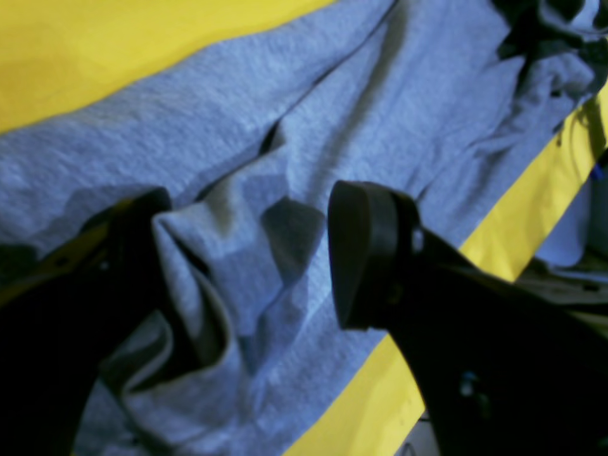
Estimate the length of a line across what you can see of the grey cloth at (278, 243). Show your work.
Actual size: about 17.8 cm
Endpoints: (202, 51), (338, 393)
Size in pixels = sqrt((338 - 202)^2 + (393 - 51)^2) = 368 px
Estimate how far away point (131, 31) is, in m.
0.136
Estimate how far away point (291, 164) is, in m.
0.148
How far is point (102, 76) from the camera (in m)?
0.132
